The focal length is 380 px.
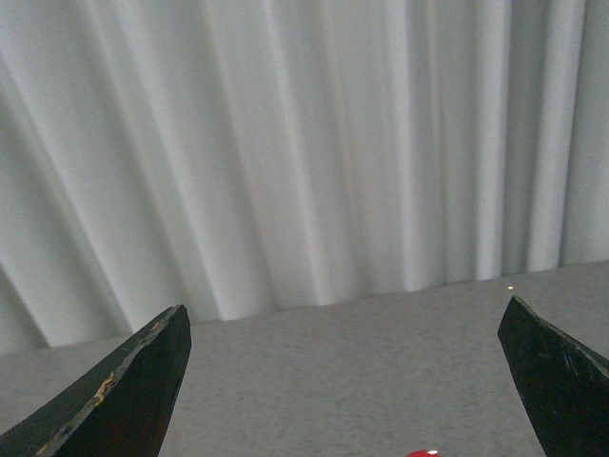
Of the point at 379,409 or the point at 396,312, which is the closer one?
the point at 379,409

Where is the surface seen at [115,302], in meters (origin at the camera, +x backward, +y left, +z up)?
(-0.637, 0.318, -0.115)

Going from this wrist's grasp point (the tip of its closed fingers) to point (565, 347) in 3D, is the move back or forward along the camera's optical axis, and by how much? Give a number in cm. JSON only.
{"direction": "back", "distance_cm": 2.2}

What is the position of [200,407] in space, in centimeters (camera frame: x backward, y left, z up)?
(-47.3, 13.0, -21.8)

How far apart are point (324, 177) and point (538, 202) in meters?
0.32

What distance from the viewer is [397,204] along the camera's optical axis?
1.844 ft

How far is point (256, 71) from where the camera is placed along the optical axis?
19.03 inches

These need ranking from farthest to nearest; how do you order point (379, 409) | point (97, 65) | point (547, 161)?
point (547, 161) → point (97, 65) → point (379, 409)

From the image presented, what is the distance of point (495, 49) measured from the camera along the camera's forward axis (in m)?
0.46

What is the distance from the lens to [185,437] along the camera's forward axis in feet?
1.43

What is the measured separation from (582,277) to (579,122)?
0.23 metres

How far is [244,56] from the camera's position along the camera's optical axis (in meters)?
0.48

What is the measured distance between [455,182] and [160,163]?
42.8cm

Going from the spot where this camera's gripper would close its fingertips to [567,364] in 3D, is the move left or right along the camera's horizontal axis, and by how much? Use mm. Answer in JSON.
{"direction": "right", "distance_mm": 44}

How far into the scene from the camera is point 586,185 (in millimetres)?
541

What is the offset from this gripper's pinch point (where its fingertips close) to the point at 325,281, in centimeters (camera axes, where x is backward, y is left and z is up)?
(-50.0, -2.5, -5.3)

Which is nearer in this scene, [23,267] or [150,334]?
[150,334]

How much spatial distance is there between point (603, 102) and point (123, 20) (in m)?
0.62

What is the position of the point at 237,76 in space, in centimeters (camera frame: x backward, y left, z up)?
(-49.2, 8.7, 20.5)

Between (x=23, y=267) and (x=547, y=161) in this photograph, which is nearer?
(x=547, y=161)

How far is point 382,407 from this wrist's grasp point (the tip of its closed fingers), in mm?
373

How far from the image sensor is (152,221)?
0.58 m

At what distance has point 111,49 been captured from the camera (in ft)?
1.54

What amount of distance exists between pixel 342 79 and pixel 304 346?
0.37 metres

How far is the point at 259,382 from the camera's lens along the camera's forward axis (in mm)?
494

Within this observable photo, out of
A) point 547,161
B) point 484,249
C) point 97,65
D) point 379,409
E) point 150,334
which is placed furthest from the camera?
point 484,249

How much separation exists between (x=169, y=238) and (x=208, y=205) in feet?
0.32
